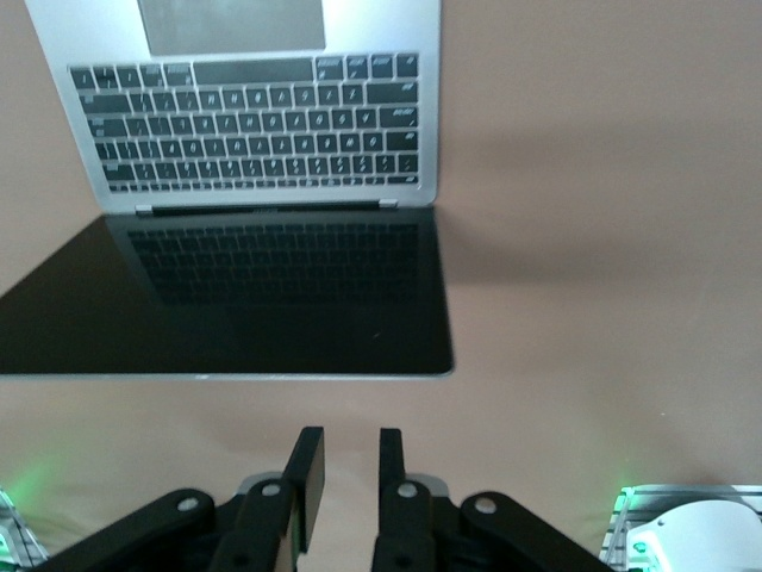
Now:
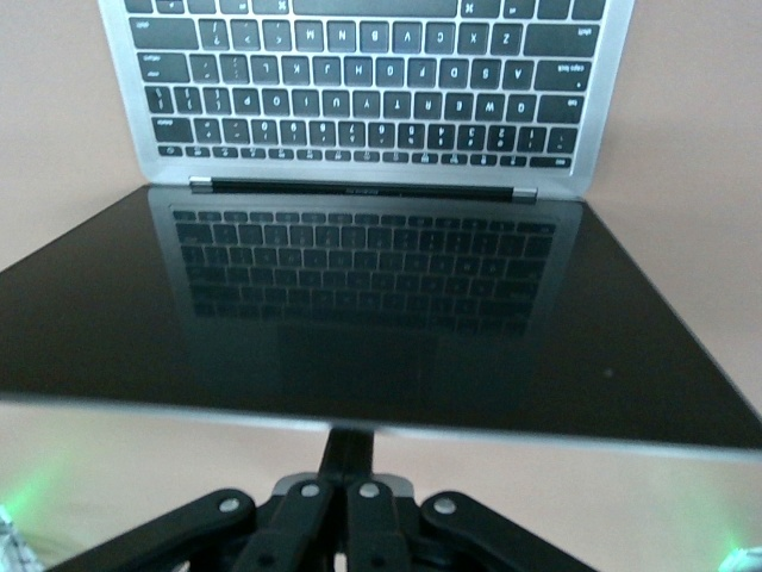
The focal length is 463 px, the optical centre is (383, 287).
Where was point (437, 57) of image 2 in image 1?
[305, 110]
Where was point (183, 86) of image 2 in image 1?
[123, 141]
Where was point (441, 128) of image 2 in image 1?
[316, 160]
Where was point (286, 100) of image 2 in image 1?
[200, 147]
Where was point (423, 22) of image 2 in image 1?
[291, 85]
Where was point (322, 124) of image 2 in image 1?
[228, 163]
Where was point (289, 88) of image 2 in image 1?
[201, 138]
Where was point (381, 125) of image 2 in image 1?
[272, 161]
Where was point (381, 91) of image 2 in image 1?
[269, 136]
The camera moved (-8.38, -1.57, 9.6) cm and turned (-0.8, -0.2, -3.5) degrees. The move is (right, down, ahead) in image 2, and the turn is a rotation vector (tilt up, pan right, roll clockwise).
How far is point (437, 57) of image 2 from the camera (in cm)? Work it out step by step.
Match in image 1: (305, 110)
Lens distortion: small
With the camera's turn undone = (305, 110) rotated by (0.8, 0.2, 3.5) degrees = (317, 98)
Shift in x = 317 - 437 = -120 px
Pixels from centre = 317 - 383 = -66 px
Depth = (focal length · move right - pixels from centre · move ahead) / shift = (463 · (-8.38) - (-66) · 9.6) / (-120) = (-3879.94 - (-633.6)) / (-120) = -3246.34 / (-120) = 27.1 cm
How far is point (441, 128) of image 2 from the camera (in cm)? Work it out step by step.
Match in image 1: (316, 160)
Lens distortion: small
With the camera's turn undone = (316, 160) rotated by (0.8, 0.2, 3.5) degrees = (325, 149)
Shift in x = 325 - 441 = -116 px
Pixels from centre = 325 - 383 = -58 px
Depth = (focal length · move right - pixels from centre · move ahead) / shift = (463 · (-8.38) - (-58) · 9.6) / (-116) = (-3879.94 - (-556.8)) / (-116) = -3323.14 / (-116) = 28.6 cm
